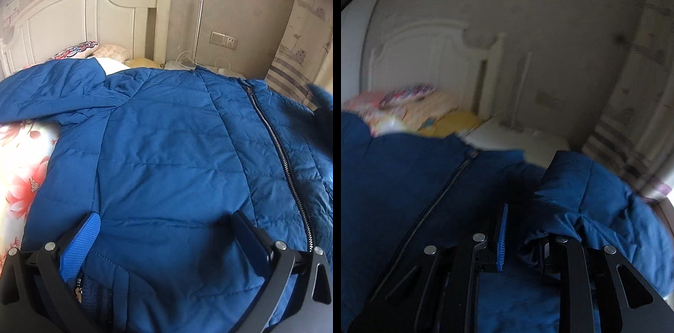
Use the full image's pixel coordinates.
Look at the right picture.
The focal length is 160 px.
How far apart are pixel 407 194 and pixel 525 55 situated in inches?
36.22

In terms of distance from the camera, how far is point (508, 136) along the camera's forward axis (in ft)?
2.601

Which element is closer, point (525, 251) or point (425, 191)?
point (525, 251)

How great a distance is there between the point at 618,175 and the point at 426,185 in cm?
62.5

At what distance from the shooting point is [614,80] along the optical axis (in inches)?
26.58

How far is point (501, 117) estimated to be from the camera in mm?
974

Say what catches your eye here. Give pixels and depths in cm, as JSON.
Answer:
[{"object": "sleeve", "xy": [598, 204], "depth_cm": 12.1}]

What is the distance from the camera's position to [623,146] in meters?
0.542

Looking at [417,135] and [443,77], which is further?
[443,77]

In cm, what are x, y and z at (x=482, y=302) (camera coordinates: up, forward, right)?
(-12.6, 10.5, -2.6)

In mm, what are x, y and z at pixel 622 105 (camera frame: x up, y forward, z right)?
(273, 515, 496)

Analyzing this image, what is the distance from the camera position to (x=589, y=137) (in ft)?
2.263

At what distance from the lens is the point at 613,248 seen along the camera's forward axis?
0.192 ft

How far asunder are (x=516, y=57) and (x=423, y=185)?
88.9 cm

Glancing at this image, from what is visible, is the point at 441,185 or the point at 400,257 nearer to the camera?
the point at 400,257

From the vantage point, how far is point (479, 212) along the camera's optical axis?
196 millimetres

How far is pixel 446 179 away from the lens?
0.235m

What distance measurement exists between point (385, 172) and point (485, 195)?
0.598 feet
